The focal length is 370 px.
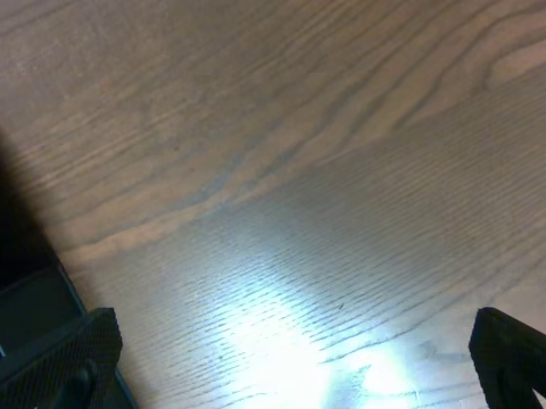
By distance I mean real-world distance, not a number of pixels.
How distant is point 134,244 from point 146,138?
9.1 centimetres

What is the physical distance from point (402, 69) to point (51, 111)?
0.28m

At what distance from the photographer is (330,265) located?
0.31 m

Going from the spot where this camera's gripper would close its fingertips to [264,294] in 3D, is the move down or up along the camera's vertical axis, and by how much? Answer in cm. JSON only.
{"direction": "down", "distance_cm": 4.4}

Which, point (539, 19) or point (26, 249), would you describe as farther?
point (26, 249)

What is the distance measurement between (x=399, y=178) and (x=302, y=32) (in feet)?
0.45

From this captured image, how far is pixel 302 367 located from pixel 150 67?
11.16 inches

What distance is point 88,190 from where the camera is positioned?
31.3cm

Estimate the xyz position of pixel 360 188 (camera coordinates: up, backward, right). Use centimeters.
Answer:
(1.3, -29.6, 7.1)

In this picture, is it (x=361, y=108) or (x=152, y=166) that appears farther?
(x=152, y=166)

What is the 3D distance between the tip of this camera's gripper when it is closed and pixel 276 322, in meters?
0.24

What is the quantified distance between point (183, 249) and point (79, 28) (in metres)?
0.19

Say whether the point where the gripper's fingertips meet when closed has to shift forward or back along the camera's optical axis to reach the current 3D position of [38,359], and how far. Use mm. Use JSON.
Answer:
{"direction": "back", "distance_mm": 24}

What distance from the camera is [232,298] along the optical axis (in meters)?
0.32

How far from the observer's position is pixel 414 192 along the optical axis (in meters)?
0.29

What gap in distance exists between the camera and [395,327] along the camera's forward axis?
1.040 feet

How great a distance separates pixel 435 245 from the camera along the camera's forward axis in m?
0.30

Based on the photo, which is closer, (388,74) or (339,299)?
(388,74)

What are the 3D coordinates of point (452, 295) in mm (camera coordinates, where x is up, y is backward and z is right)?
(-79, -308, 154)

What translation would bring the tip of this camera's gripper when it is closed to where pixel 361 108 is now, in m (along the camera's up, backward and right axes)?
(0.109, -0.189, 0.064)

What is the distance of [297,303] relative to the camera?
1.048 ft

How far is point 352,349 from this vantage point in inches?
12.76

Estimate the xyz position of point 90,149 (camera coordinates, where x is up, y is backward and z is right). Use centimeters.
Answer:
(4.5, -30.6, -14.8)

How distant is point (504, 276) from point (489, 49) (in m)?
0.18

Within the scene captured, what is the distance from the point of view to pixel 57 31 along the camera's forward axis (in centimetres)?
29.0
